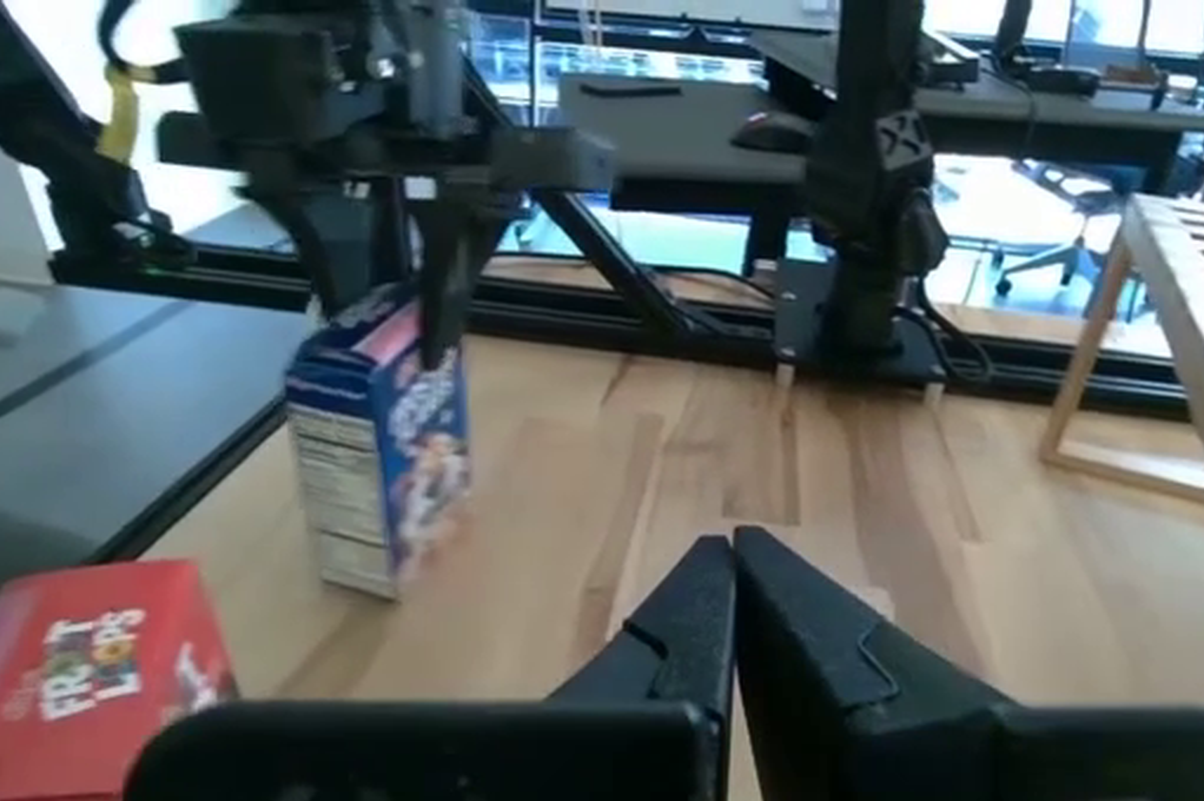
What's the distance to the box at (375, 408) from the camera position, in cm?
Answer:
about 30.1 centimetres
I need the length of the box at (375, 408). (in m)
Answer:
about 0.131 metres
